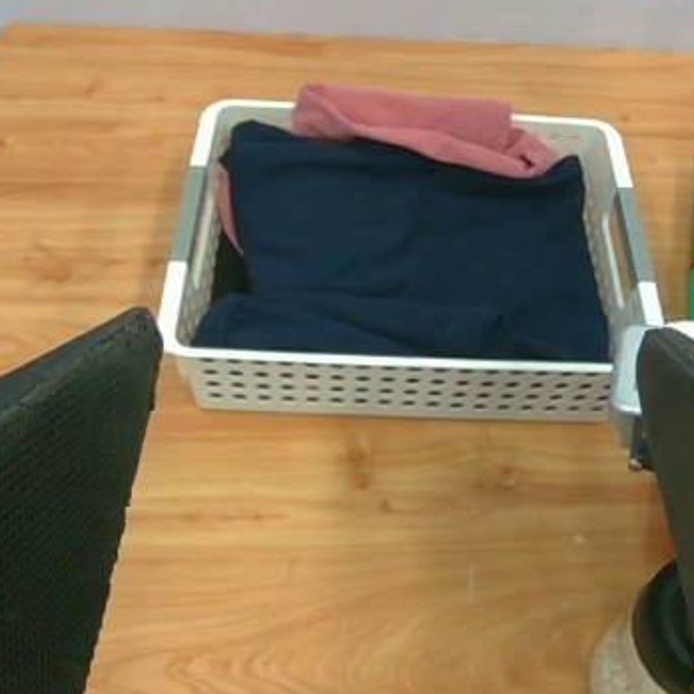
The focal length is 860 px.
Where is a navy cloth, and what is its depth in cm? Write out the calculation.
Position in the image: (419, 258)
Edges: (237, 235), (588, 252)
Size in pixels = √((588 - 237)² + (252 - 235)²) = 351 px
Actual size ≈ 23.7 cm
Distance = focal length × actual size / size in pixels = 860 × 23.7 / 351 = 58.1 cm
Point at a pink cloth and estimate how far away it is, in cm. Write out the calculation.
Position in the image: (459, 130)
Edges: (298, 99), (551, 148)
Size in pixels = √((551 - 298)² + (148 - 99)²) = 258 px
Actual size ≈ 18.1 cm
Distance = focal length × actual size / size in pixels = 860 × 18.1 / 258 = 60.3 cm
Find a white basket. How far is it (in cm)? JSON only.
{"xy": [248, 379], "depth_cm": 50.6}
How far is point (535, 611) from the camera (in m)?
0.484
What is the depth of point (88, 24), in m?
0.780
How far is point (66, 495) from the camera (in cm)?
10.8
